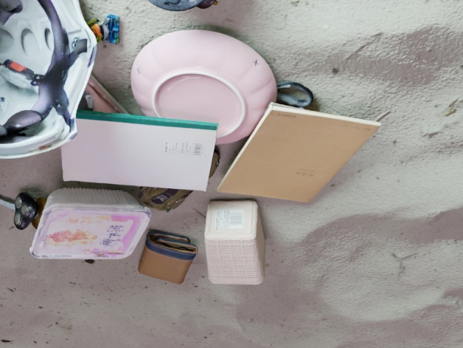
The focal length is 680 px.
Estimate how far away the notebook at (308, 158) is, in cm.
92.9
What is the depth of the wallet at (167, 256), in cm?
118.0
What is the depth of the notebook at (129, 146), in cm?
92.9
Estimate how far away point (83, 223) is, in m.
1.041
